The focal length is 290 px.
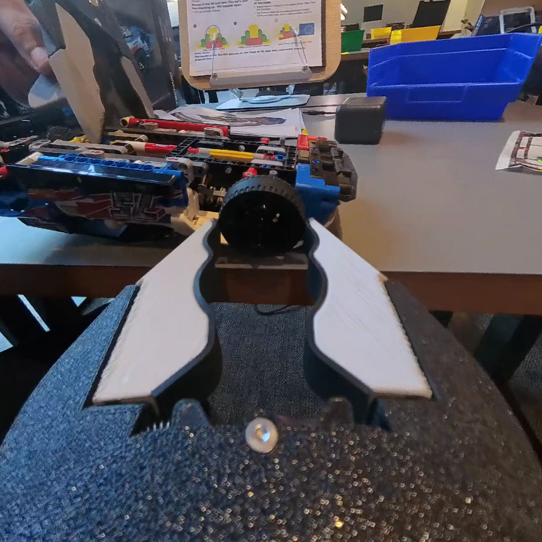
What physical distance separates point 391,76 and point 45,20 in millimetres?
614

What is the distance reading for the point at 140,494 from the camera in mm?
46

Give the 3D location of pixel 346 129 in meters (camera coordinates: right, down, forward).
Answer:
(0.100, -0.190, 0.372)

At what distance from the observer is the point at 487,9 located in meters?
1.421

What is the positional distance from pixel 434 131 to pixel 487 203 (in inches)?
9.40

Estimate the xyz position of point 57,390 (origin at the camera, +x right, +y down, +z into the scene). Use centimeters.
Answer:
(-4.6, 2.6, 6.3)

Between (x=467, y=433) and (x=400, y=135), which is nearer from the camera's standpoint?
(x=467, y=433)

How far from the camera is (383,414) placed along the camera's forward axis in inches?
2.44

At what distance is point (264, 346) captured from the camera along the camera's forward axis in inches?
37.89

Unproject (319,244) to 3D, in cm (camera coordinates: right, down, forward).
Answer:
(1.9, -1.1, 11.4)

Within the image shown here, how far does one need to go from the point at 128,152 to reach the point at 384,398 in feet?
0.662

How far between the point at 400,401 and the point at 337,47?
0.718 meters

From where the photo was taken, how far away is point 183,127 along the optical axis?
23.0 centimetres

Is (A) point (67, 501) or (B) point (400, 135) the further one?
(B) point (400, 135)

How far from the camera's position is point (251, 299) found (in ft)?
0.653

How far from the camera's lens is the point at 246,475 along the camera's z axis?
49mm

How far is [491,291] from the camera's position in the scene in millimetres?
175

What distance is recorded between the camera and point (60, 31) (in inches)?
7.16

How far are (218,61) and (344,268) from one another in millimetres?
672

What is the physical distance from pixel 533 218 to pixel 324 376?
229 millimetres
